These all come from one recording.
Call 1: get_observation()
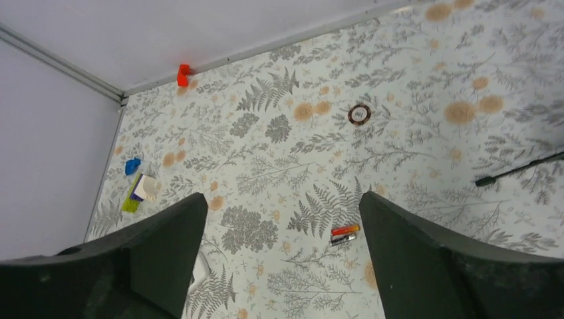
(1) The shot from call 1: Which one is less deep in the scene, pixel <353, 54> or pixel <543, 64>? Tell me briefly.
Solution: pixel <543, 64>
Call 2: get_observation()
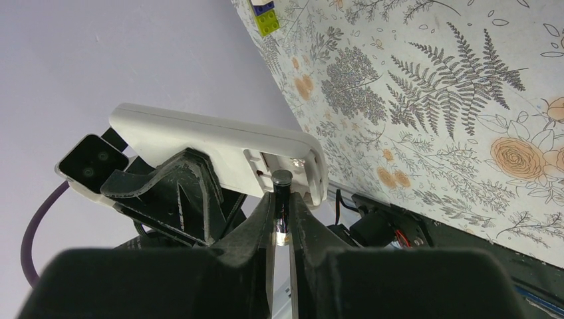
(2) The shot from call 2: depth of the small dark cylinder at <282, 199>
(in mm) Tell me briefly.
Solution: 138 mm.
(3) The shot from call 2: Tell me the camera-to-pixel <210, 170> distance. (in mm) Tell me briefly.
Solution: That's 163 mm.
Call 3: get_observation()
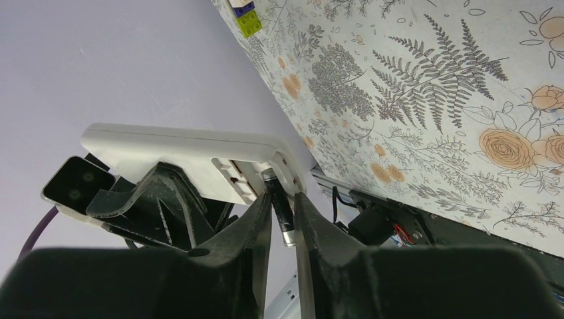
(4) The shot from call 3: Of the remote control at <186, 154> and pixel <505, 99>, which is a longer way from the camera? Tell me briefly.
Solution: Pixel <505, 99> is further away.
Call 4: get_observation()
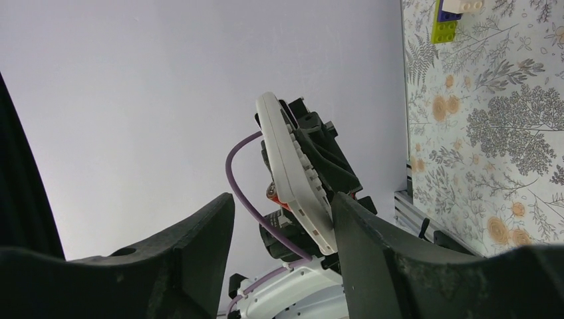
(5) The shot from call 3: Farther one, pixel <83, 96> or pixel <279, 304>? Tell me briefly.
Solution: Pixel <83, 96>.
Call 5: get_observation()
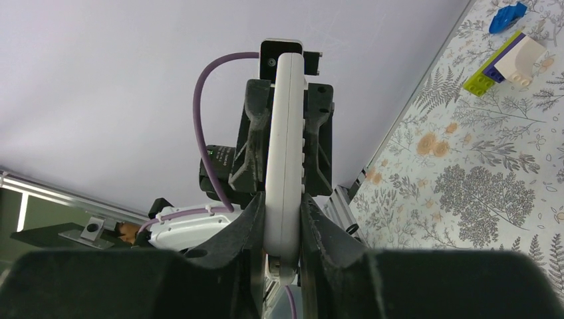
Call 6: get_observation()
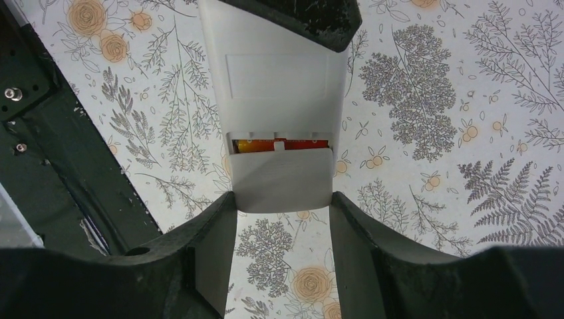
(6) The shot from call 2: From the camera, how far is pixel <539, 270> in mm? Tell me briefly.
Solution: Approximately 272 mm.
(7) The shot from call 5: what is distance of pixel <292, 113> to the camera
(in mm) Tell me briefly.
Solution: Close to 149 mm.
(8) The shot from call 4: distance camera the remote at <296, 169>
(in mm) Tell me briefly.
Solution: It's about 145 mm away.
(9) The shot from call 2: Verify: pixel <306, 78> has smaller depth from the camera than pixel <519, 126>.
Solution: No
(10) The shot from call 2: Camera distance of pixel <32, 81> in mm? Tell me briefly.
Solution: Maybe 587 mm.
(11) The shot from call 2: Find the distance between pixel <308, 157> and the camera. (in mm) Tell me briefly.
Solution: Roughly 128 mm from the viewpoint.
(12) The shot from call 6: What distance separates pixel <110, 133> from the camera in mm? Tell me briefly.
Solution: 296 mm.
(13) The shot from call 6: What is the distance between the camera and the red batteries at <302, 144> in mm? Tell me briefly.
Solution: The red batteries at <302, 144> sits about 131 mm away.
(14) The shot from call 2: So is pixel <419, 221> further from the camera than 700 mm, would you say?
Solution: No
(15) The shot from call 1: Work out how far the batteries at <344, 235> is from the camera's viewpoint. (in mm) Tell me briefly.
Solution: I'd estimate 439 mm.
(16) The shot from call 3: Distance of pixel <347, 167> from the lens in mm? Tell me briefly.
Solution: I'd say 532 mm.
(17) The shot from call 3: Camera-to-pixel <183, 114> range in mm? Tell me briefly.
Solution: About 680 mm from the camera.
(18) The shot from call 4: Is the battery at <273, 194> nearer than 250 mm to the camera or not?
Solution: Yes
